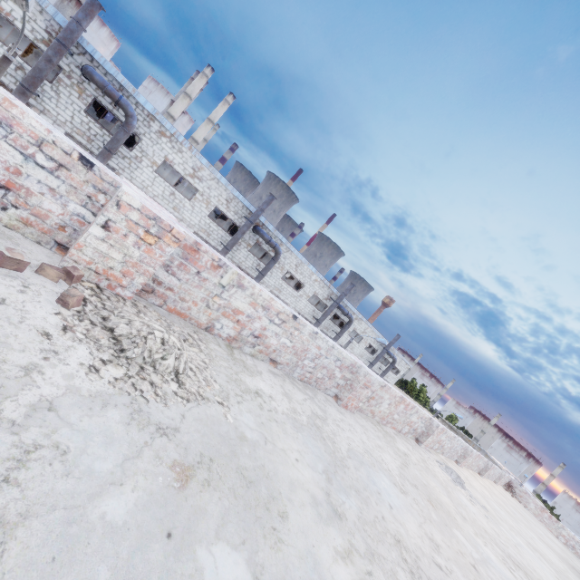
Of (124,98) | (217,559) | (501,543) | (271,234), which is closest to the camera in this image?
(217,559)

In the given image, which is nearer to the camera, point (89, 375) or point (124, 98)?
point (89, 375)

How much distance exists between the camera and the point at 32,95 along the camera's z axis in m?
14.6

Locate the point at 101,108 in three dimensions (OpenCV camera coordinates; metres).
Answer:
(-19.71, -18.95, 30.25)

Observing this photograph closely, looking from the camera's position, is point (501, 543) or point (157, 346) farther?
point (501, 543)

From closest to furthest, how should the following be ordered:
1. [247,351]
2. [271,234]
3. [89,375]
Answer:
[89,375], [247,351], [271,234]

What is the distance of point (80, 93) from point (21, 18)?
10.9ft

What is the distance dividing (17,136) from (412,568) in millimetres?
4548

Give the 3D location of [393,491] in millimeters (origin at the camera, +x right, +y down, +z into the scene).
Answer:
(1302, 2530, 3639)

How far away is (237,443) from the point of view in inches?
83.2

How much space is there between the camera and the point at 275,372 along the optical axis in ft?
13.3

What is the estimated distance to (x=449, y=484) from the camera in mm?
6676

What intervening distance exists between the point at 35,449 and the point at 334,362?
4.11 metres

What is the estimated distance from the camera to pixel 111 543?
1.07 metres

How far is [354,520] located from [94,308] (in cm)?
269

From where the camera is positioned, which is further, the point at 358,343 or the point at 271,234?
the point at 358,343

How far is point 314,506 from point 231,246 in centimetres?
2160

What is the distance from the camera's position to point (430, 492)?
489 cm

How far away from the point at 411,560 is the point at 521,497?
23858mm

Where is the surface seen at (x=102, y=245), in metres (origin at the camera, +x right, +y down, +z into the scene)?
(-1.53, -0.37, 2.37)

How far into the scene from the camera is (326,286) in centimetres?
3081

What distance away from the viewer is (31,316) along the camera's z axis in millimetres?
1673

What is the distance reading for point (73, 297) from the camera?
6.42ft
